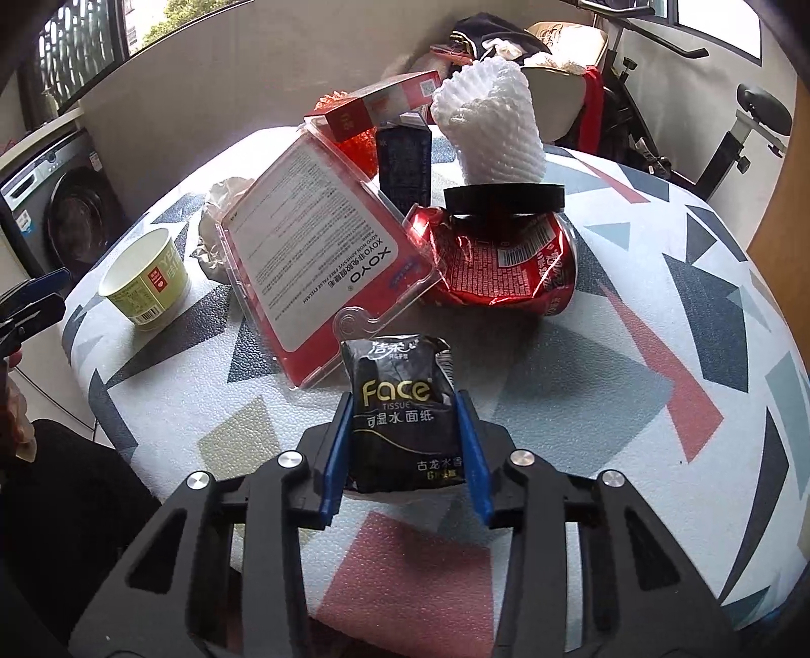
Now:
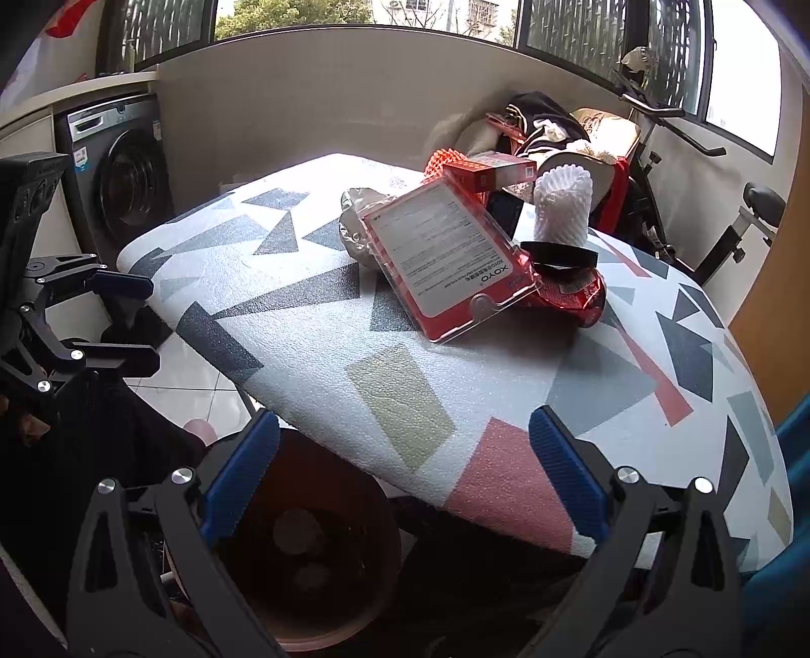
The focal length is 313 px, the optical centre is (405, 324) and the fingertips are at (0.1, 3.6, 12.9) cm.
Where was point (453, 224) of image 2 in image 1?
[312, 199]
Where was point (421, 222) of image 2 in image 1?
[277, 208]
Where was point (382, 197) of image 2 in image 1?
[246, 184]
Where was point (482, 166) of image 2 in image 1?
[347, 100]
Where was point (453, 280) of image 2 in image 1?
[313, 289]
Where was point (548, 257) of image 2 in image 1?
[476, 210]
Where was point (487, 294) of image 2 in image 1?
[358, 306]
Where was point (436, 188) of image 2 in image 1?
[296, 151]
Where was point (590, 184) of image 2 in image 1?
[519, 81]
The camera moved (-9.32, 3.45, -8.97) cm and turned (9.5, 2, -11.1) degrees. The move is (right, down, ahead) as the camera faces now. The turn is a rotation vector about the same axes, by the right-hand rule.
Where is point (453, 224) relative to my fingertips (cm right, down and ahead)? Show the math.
In image 1: (312, 199)
Lens distortion: small
Without the rotation = (312, 199) rotated by (-9.5, -2, 11.1) degrees = (325, 239)
Disparity in x = 325 - 453 = -128 px
Pixels from centre = 325 - 405 = -80 px
Depth = (focal length * move right - pixels from centre * move ahead) / disparity = (313 * (-9.32) - (-80) * (-8.97)) / (-128) = (-2917.16 - 717.6) / (-128) = -3634.76 / (-128) = 28.4 cm
Right of the camera ~ 4.6 cm
Down from the camera ~ -9.6 cm
Offset = (right, down, depth) - fingertips = (4.6, -9.6, 28.4) - (0.1, 3.6, 12.9) = (4.5, -13.2, 15.5) cm
Would the fingertips close on that exact spot? no
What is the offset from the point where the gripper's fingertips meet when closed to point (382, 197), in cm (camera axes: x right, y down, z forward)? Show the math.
In image 1: (246, 184)
Lens distortion: too large to triangulate
Depth ~ 32.6 cm
Right of the camera ~ -2.5 cm
Down from the camera ~ -14.1 cm
Offset = (right, down, depth) - fingertips = (-2.5, -14.1, 32.6) - (0.1, 3.6, 12.9) = (-2.6, -17.7, 19.7) cm
Would the fingertips close on that exact spot? no
